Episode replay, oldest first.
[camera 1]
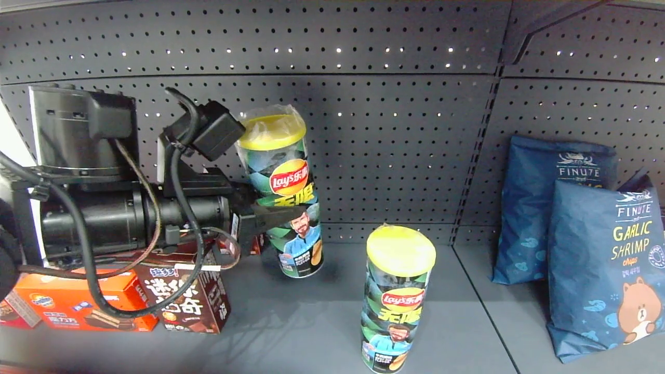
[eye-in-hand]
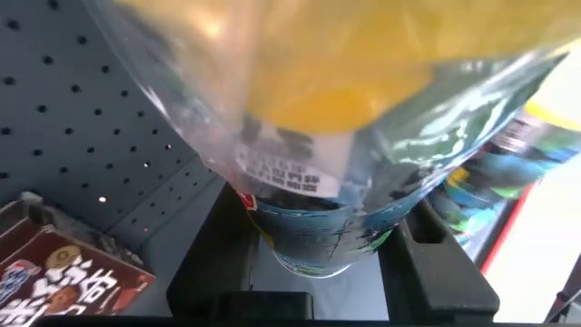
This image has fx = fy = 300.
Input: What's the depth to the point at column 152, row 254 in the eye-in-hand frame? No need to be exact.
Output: Around 13 inches
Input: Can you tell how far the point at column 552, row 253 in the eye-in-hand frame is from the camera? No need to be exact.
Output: Around 15 inches
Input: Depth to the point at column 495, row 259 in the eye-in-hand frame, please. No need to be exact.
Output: Around 13 inches
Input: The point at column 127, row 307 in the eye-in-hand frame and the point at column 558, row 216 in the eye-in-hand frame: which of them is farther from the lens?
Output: The point at column 558, row 216 in the eye-in-hand frame
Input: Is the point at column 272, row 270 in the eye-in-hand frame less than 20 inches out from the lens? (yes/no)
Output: Yes
